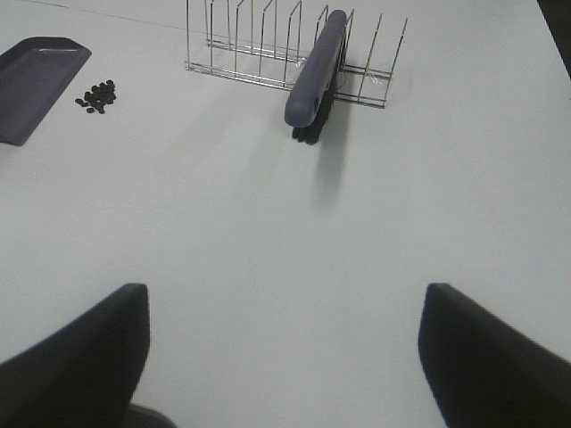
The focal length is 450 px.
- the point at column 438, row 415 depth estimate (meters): 0.35
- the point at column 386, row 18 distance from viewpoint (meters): 0.82
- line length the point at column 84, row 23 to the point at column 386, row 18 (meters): 0.52
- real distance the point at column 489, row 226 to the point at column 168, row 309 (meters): 0.35
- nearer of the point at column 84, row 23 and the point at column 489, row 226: point at column 489, row 226
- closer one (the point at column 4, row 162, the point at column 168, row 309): point at column 168, row 309
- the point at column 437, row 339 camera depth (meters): 0.11
